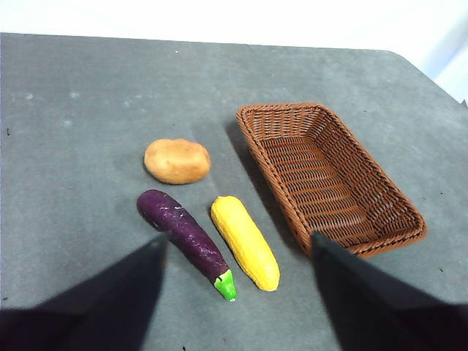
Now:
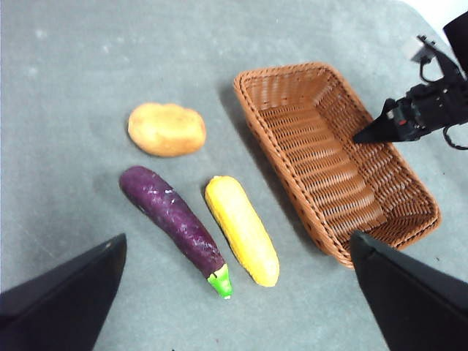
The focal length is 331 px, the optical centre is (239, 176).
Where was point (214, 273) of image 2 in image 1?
[219, 276]
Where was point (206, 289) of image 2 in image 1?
[213, 294]
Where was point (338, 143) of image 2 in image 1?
[333, 170]
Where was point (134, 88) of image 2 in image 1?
[150, 132]
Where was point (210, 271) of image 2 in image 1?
[216, 276]
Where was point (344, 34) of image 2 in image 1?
[334, 81]
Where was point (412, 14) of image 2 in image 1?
[399, 61]
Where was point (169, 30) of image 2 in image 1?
[179, 87]
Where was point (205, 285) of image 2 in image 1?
[212, 291]
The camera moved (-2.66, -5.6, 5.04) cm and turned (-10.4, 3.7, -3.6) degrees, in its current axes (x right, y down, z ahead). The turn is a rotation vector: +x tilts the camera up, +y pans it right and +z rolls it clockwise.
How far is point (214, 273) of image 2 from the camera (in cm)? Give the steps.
Match in image 1: (219, 276)
Lens distortion: small
With the camera's turn undone = (219, 276) rotated by (10.4, -3.7, 3.6) degrees = (194, 212)
Shift in y = 212 - 273 = -61 px
Pixels from centre = 212 - 176 = 36 px
Depth = (focal length × move down - pixels from centre × move ahead) / shift = (331 × (-5.6) - 36 × 5.04) / (-61) = (-1853.6 - 181.44) / (-61) = -2035.04 / (-61) = 33.4 cm
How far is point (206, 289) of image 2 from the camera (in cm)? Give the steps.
Match in image 1: (213, 294)
Lens distortion: small
With the camera's turn undone = (213, 294) rotated by (10.4, -3.7, 3.6) degrees = (188, 228)
Shift in y = 228 - 289 = -61 px
Pixels from centre = 228 - 176 = 52 px
Depth = (focal length × move down - pixels from centre × move ahead) / shift = (331 × (-5.6) - 52 × 5.04) / (-61) = (-1853.6 - 262.08) / (-61) = -2115.68 / (-61) = 34.7 cm
